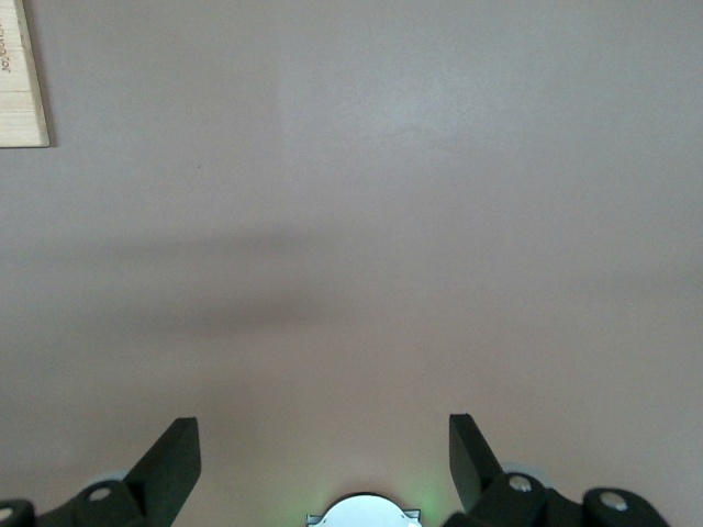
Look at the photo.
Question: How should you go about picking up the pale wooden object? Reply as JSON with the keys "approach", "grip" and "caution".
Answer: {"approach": "Move so that the whole object is in view before reaching for it", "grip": "Close the fingers on opposite sides of an edge", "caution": "Most of it is out of view, so check its full shape and what is around it first"}

Question: Looking at this photo, what's the depth of the point at <308, 23>, in centimetres? Tell me briefly.
Answer: About 51.6 centimetres.

Question: Could you estimate how far the point at <616, 51> is from the camera, in centimetres? Answer in a sentence.
Answer: It's 53.6 centimetres away.

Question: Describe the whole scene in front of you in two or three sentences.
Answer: A plain, smooth greyish surface fills most of the view, with soft shadows and a faint glare on it. The corner of a pale wooden object with some reddish-brown lettering shows at the top left. Along the bottom are the two black fingers of your gripper, with a white rounded part between them.

Question: Quick one: depth of the board located at <22, 77>, in centimetres? Answer in a sentence.
Answer: The board located at <22, 77> sits about 50.3 centimetres away.

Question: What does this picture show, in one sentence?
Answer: It shows a mostly bare greyish surface seen past your open black gripper fingers, with the corner of a light wooden object at the top left.

